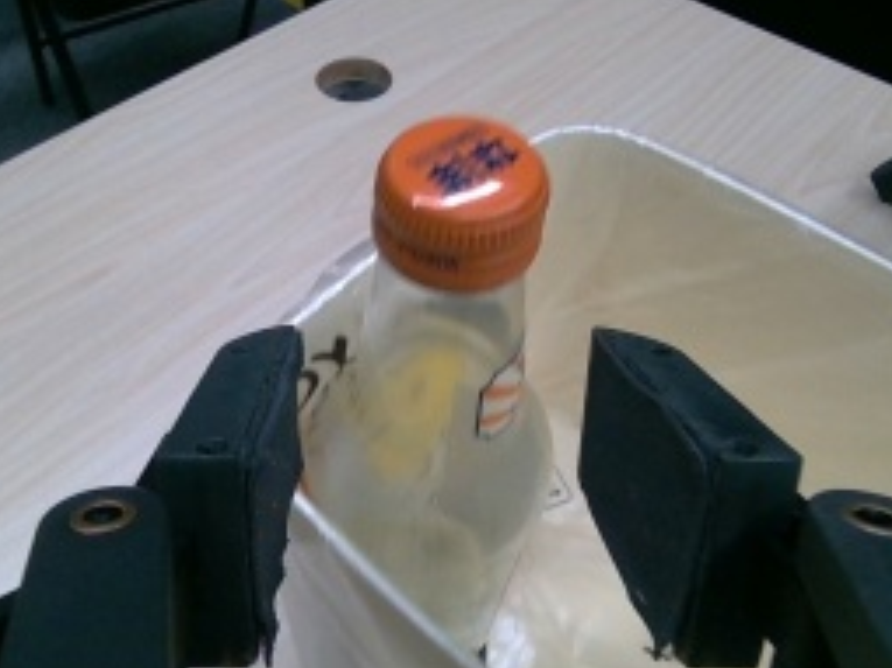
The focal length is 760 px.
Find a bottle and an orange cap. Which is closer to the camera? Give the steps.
Bottle: at (425, 428), depth ≈ 15.0 cm
Orange cap: at (459, 173), depth ≈ 11.8 cm
Depths: 11.8 < 15.0
Closer to the camera: orange cap
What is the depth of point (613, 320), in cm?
27.9
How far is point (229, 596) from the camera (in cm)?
7.9
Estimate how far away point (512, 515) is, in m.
0.17
